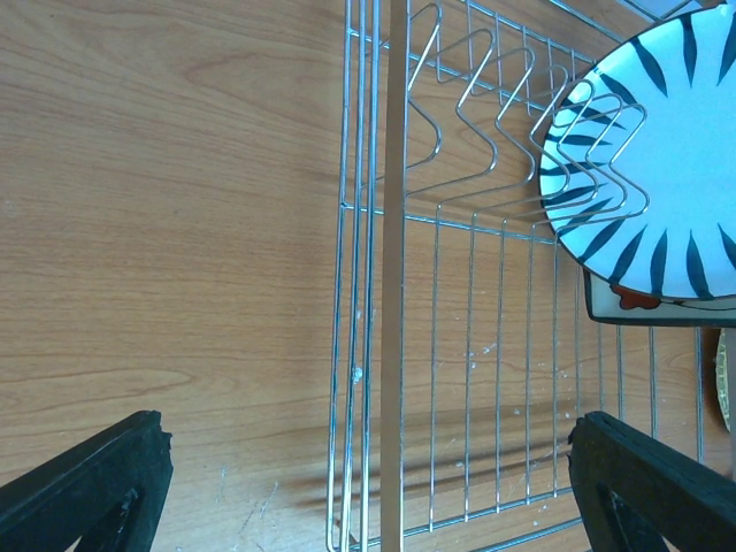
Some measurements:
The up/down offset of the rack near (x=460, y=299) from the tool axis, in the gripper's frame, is 8.4 cm down.
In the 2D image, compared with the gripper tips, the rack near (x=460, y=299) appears higher.
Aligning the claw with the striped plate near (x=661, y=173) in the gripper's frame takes 21.2 cm to the right and 0.5 cm up.
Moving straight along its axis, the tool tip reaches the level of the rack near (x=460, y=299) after 22.6 cm.
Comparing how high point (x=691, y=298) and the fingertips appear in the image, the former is higher.
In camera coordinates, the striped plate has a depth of 32.3 cm.
